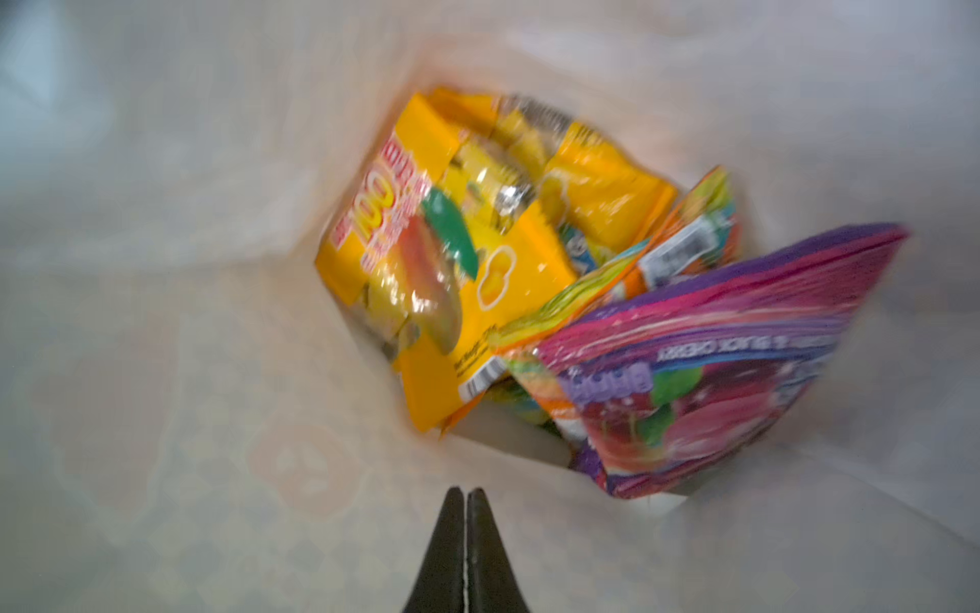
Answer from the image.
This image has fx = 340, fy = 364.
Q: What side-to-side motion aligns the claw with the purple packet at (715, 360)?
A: That's 9.2 cm right.
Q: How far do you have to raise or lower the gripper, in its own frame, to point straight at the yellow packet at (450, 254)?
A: In the end effector's frame, the vertical correction needed to align with the yellow packet at (450, 254) is 2.5 cm up.
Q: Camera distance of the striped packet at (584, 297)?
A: Its depth is about 15.0 cm.
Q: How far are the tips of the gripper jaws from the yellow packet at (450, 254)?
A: Close to 13.2 cm.
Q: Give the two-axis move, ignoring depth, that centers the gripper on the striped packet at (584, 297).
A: Needs 4.8 cm right and 2.5 cm up to point at the striped packet at (584, 297).
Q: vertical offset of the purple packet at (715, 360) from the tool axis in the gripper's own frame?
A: Jog 1.3 cm up.
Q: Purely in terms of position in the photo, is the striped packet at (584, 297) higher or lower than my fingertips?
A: The striped packet at (584, 297) is higher in the photo.
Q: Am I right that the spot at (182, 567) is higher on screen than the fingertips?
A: No.
